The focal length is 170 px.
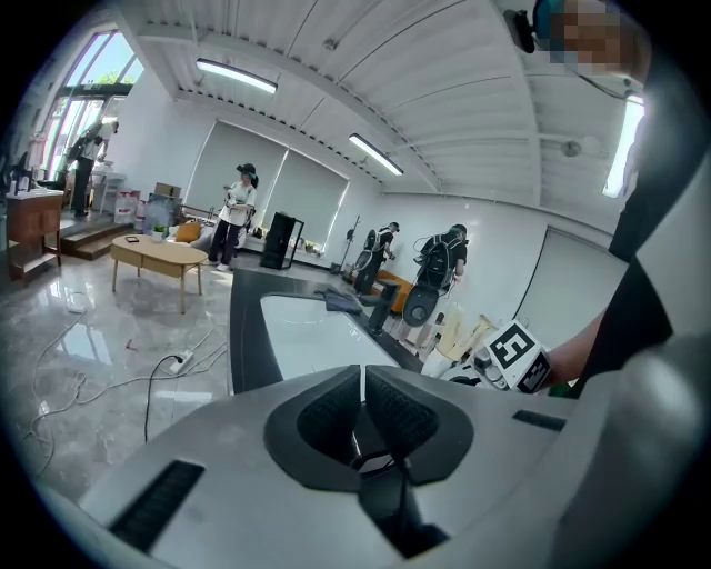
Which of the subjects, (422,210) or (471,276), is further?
(422,210)

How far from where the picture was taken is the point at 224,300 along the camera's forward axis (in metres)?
1.53

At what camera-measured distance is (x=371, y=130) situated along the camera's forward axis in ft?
7.54

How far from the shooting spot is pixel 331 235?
4370mm

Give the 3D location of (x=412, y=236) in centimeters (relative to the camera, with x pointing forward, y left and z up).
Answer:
(365.2, -125.8, 108.9)

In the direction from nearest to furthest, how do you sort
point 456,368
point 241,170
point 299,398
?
point 299,398, point 456,368, point 241,170

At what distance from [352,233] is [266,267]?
2.45 meters

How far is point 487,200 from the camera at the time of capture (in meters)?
2.54

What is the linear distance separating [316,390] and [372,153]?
321.5cm

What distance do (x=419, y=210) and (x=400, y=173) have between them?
3.687 feet

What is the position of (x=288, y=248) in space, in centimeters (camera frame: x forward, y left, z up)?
(344.9, 150.4, 76.9)

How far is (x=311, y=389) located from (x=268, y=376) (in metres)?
0.23

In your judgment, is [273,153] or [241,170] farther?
[273,153]

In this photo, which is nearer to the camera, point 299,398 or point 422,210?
point 299,398

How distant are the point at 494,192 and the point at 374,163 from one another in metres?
2.68

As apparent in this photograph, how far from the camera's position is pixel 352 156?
11.426ft

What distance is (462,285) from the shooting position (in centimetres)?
272.0

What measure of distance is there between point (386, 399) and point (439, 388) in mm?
31

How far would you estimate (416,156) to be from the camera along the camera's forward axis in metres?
2.54

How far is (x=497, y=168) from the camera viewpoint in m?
1.83

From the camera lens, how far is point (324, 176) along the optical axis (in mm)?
3721

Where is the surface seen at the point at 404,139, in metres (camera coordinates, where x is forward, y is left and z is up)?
(2.273, -0.803, 2.453)

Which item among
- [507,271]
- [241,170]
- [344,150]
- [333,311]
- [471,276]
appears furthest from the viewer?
[344,150]
